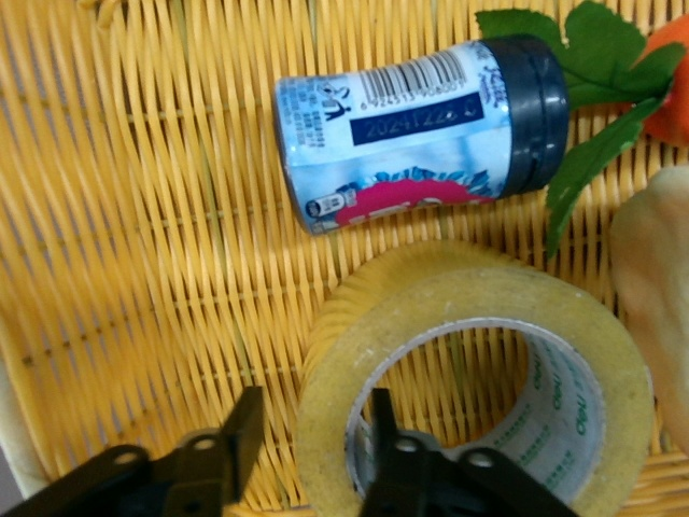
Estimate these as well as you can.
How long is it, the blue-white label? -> close to 6.2 centimeters
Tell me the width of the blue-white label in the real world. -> That'd be about 4.1 centimeters.
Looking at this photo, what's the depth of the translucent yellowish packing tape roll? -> 11.8 centimeters from the camera.
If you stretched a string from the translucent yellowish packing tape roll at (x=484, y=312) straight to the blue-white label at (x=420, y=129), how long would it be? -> About 5.4 centimeters.
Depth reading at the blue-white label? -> It's roughly 11.2 centimeters from the lens.
